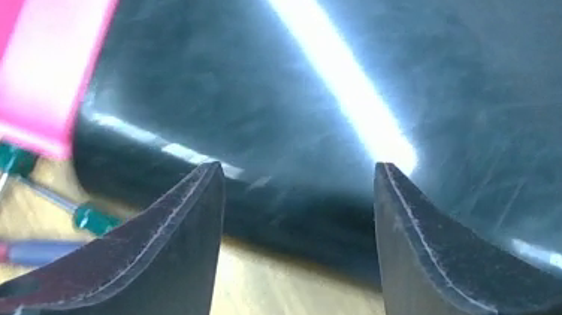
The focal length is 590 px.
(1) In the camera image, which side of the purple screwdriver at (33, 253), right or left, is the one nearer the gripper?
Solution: right
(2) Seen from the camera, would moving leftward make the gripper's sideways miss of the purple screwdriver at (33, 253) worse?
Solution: no
